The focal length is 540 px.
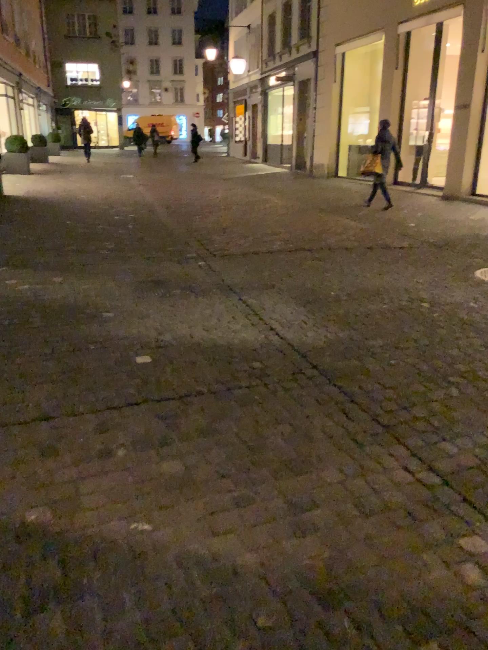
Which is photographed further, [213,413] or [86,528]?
[213,413]

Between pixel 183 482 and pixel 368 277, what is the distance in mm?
3332

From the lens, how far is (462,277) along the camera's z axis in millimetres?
4852

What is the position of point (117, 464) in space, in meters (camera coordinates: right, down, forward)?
(-0.51, 0.60, 2.19)

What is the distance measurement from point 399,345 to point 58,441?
215cm

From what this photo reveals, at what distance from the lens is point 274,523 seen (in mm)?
1877

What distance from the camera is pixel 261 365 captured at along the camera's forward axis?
10.4 ft

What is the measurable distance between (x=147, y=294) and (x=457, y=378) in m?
2.52

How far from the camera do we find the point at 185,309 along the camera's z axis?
13.5 feet

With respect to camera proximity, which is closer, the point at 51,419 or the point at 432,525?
the point at 432,525

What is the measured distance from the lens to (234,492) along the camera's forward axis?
2029mm

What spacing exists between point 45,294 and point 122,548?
306 centimetres

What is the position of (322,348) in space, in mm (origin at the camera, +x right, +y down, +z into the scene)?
(508, 191, 3416)

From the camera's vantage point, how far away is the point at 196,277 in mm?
4945

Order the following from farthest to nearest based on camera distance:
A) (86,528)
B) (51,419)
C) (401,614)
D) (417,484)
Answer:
1. (51,419)
2. (417,484)
3. (86,528)
4. (401,614)

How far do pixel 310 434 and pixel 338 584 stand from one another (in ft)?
2.88

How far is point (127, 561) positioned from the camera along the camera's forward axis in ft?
5.54

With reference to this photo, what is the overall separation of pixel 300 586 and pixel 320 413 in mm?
1101

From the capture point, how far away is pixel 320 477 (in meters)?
2.14

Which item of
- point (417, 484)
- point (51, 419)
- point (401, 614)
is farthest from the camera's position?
point (51, 419)

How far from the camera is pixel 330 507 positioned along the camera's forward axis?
197cm

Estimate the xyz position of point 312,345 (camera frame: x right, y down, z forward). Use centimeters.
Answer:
(45, 18, 345)
